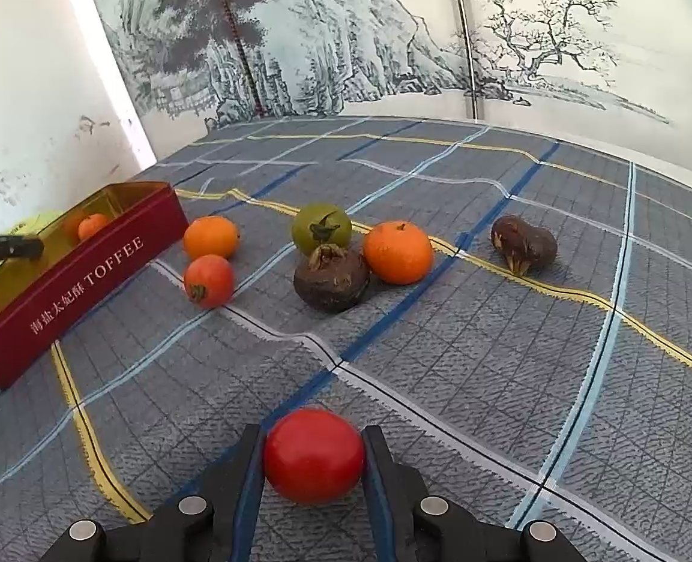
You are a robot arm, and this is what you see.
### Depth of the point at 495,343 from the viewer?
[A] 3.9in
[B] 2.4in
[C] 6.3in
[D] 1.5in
C

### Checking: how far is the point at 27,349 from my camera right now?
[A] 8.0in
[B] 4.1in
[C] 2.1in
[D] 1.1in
A

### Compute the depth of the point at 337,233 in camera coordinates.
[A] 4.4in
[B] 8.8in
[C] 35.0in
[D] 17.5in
B

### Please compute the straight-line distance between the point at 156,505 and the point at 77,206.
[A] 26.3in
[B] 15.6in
B

